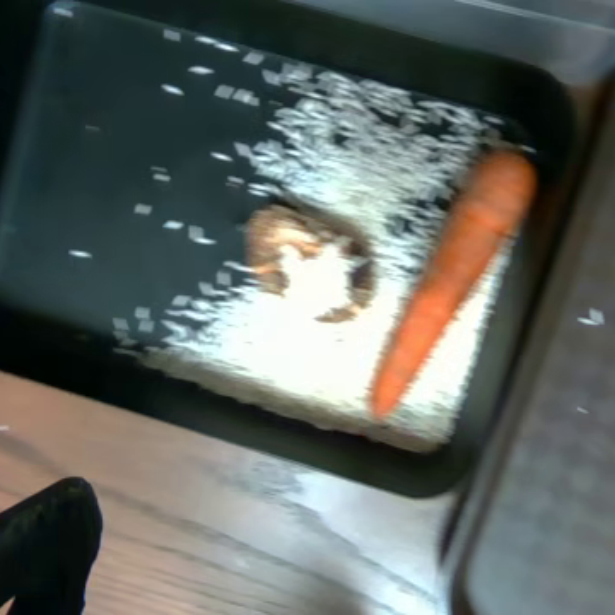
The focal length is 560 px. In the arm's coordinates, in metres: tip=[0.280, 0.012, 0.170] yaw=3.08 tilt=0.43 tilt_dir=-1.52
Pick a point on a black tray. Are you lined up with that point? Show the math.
Black tray: at (26, 342)
Where the gripper would land: (378, 373)
Gap right in the picture: about -0.178 m
Gap up in the picture: about 0.009 m
Picture right, in the arm's axes = (cos(yaw), sin(yaw)) = (cos(3.08), sin(3.08)) = (-0.998, 0.062)
Picture up, in the arm's axes = (-sin(yaw), cos(yaw)) = (-0.062, -0.998)
Move = gap right * picture right + gap up * picture up = -0.178 * (-0.998, 0.062) + 0.009 * (-0.062, -0.998) = (0.177, -0.020) m
New position = tip + move = (0.280, 0.012) + (0.177, -0.020) = (0.457, -0.008) m
Length of the move = sqrt(0.177^2 + (-0.020)^2) = 0.178 m
Lined up (within 0.02 m)? 0.178 >= 0.02, so no
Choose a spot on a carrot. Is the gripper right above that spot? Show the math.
Carrot: at (489, 207)
Where the gripper would land: (378, 373)
Gap right in the picture: about 0.047 m
Gap up in the picture: about 0.073 m
Picture right, in the arm's axes = (cos(yaw), sin(yaw)) = (cos(3.08), sin(3.08)) = (-0.998, 0.062)
Picture up, in the arm's axes = (-sin(yaw), cos(yaw)) = (-0.062, -0.998)
Move = gap right * picture right + gap up * picture up = 0.047 * (-0.998, 0.062) + 0.073 * (-0.062, -0.998) = (-0.051, -0.070) m
New position = tip + move = (0.280, 0.012) + (-0.051, -0.070) = (0.229, -0.058) m
Length of the move = sqrt((-0.051)^2 + (-0.070)^2) = 0.087 m
Lined up (within 0.02 m)? 0.087 >= 0.02, so no
